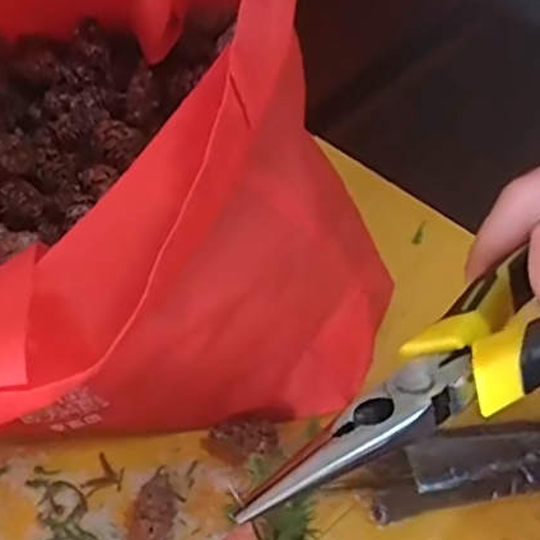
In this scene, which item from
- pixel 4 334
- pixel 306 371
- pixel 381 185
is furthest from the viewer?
pixel 381 185

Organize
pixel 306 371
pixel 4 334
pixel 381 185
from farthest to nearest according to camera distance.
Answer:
1. pixel 381 185
2. pixel 306 371
3. pixel 4 334

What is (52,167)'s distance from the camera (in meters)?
0.450

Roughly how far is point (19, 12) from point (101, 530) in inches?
12.84

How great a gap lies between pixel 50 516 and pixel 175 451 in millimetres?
75

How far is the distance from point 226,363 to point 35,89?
0.246 meters

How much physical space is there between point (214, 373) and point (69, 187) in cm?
16.4

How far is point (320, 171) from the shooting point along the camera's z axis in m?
0.413

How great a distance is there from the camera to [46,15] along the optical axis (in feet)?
1.547

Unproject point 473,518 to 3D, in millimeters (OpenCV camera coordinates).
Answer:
(106, 131, 384)

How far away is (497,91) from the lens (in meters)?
0.732

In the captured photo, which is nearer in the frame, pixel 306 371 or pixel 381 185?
pixel 306 371

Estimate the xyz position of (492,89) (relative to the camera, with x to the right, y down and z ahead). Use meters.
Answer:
(0.212, -0.172, 0.735)

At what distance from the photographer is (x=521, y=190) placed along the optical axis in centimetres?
23.4

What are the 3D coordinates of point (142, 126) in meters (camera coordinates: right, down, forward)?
(-0.082, -0.090, 0.461)

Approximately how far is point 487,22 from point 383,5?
0.114m

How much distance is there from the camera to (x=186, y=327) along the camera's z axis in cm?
33.5

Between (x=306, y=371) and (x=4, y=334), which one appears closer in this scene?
(x=4, y=334)

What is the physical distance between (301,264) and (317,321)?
1.26 inches

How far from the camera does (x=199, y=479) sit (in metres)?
0.387

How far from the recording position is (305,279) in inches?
14.52

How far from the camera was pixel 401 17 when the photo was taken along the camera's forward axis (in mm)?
733
